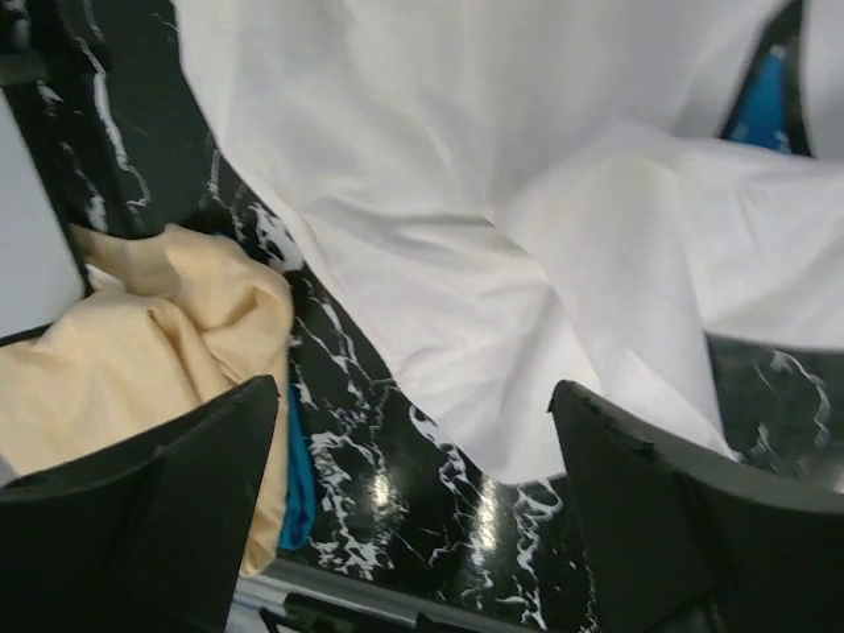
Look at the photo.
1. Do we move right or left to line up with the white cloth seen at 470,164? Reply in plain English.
Pretty sure it's right.
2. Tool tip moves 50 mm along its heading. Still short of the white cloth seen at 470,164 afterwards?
Yes
